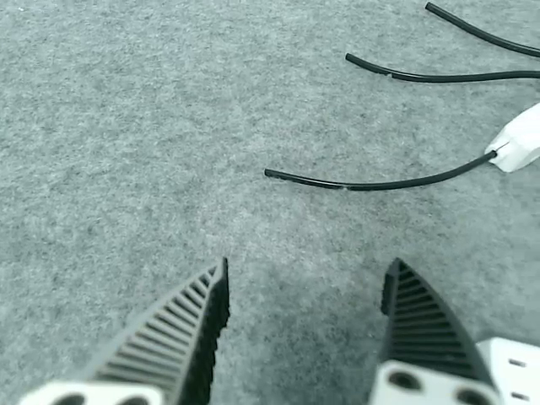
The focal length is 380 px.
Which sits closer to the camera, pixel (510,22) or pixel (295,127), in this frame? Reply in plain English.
The closer one is pixel (295,127).
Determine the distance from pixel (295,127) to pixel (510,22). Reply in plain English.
It comes to 20.6 cm.
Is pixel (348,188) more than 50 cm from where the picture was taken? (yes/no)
no
